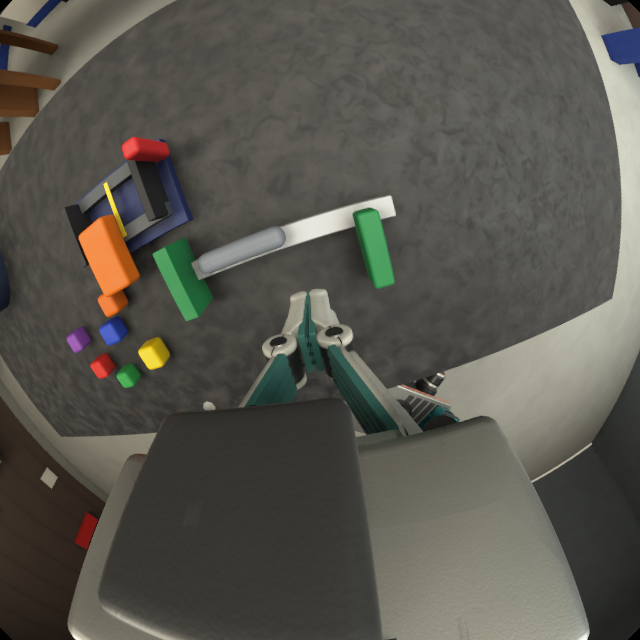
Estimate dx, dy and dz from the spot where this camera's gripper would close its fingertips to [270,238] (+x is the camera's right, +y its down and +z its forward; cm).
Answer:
(-6.6, -11.6, 19.8)

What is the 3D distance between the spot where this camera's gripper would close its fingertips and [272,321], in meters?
0.336

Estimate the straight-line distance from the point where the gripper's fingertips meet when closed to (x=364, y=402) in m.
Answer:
0.094

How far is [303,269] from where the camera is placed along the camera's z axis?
17.80 inches

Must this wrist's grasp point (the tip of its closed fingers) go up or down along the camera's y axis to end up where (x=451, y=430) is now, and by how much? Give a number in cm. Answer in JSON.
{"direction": "down", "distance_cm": 2.6}

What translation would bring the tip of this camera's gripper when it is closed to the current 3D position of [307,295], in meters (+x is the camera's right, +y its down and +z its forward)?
(-0.003, -0.013, 0.000)

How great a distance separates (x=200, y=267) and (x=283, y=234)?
14.2cm

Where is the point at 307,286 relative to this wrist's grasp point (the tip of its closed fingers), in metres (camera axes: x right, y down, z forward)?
(-0.017, -0.056, 0.294)

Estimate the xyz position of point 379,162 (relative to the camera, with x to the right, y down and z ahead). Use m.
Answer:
(0.095, -0.251, 0.368)

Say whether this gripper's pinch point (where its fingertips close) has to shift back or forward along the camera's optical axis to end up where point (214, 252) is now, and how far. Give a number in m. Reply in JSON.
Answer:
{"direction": "forward", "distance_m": 0.209}

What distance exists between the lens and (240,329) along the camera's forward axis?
505 millimetres

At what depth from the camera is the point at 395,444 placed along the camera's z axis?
0.160 feet

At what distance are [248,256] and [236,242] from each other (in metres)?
0.029

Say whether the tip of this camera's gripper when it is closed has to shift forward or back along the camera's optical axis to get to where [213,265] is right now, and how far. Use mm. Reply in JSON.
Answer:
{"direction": "forward", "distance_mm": 214}

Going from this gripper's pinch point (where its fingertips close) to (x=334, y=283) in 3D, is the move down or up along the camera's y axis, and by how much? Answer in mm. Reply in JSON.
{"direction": "up", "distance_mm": 62}

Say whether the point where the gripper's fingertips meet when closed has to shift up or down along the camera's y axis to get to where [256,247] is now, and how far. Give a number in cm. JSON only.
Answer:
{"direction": "up", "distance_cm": 10.4}

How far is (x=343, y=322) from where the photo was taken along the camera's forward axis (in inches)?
19.79

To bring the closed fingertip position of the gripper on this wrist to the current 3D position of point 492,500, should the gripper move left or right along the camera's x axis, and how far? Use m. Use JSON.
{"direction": "right", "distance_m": 0.035}

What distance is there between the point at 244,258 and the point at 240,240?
1.12 inches

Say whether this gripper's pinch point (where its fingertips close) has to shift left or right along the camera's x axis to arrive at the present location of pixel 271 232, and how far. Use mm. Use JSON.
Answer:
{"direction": "left", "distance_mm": 65}
